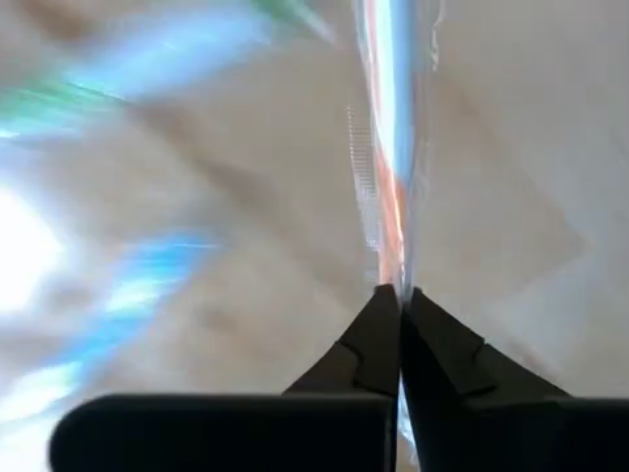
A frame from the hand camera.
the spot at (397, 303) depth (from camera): 9 cm.
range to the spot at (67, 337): 23 cm.
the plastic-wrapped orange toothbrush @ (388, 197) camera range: 16 cm.
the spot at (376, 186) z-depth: 16 cm.
